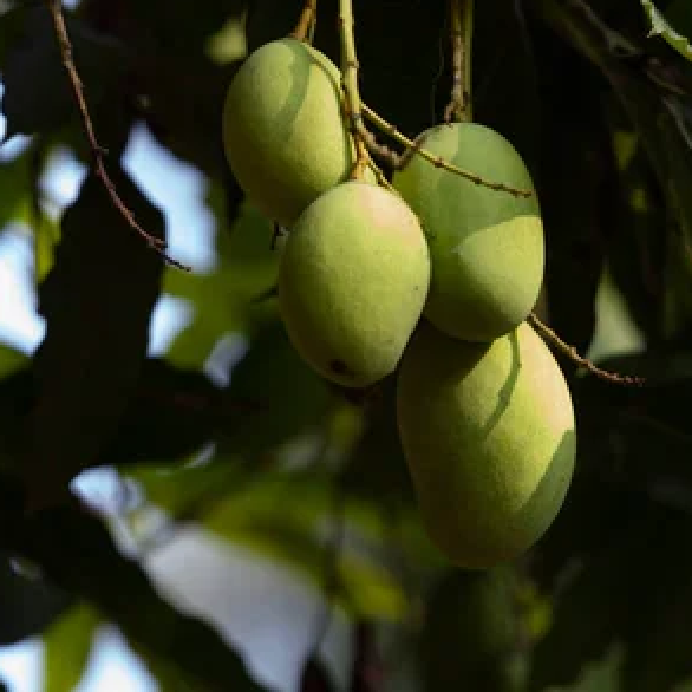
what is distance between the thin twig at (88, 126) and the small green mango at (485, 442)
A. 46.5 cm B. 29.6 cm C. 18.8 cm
C

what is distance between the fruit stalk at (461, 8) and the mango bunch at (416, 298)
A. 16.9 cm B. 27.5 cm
A

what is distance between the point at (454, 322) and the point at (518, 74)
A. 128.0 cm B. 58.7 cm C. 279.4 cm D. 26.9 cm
D

